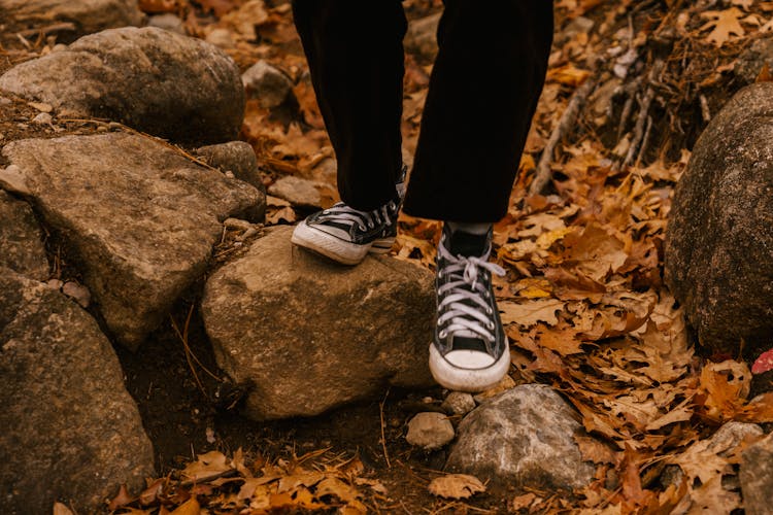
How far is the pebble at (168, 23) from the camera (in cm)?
509.4
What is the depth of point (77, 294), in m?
2.102
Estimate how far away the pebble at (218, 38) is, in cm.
512.1
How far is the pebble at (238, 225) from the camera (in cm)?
251.4
